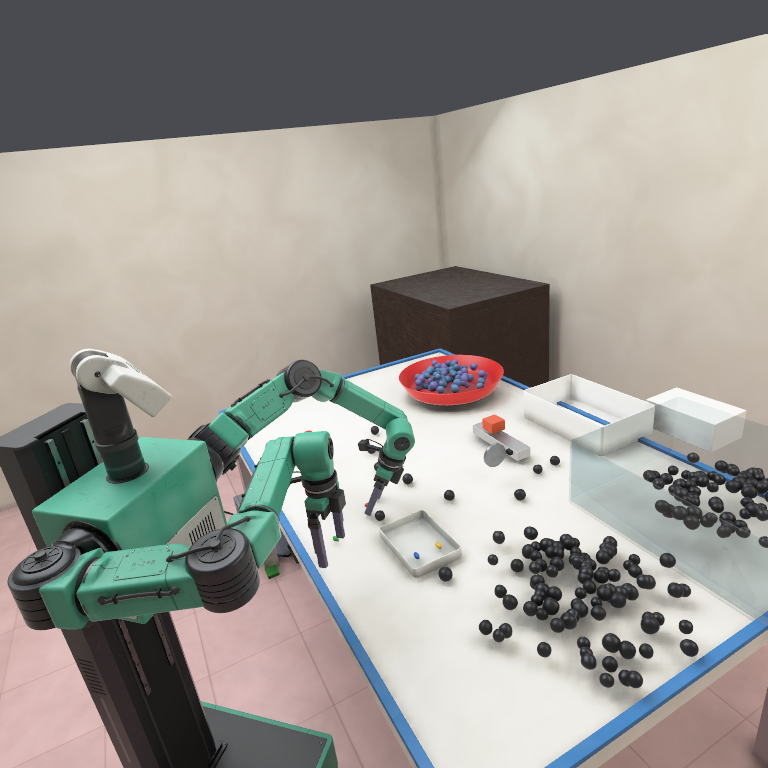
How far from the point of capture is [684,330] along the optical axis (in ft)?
7.700

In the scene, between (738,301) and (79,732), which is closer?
(79,732)

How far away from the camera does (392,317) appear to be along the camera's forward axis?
3.215m

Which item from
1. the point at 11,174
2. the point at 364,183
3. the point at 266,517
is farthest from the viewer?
the point at 364,183

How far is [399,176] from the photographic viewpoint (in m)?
3.575

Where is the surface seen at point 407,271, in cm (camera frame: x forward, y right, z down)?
(381.4, 16.8, -80.5)

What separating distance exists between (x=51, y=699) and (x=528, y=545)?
1799 millimetres

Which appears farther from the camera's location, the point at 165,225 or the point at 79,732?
the point at 165,225

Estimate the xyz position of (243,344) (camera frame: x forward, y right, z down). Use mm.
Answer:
(3431, -904, -254)

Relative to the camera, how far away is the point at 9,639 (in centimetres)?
214.8

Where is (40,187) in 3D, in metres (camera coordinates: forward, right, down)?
(2.717, -1.751, -1.001)

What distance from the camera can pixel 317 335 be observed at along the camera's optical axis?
11.957 feet

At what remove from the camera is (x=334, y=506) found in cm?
102.9

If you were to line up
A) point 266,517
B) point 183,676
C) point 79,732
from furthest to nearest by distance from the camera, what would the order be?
point 79,732, point 183,676, point 266,517

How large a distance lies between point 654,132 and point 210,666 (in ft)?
8.953

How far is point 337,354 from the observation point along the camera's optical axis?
12.322 ft

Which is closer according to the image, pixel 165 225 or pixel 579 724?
pixel 579 724

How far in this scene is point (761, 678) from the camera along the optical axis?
5.410ft

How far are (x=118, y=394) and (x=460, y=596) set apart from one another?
0.774 metres

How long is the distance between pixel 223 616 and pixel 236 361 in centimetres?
172.3

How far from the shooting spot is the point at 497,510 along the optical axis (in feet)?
4.501

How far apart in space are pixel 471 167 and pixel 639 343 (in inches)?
61.40

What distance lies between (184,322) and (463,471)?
2.292 meters
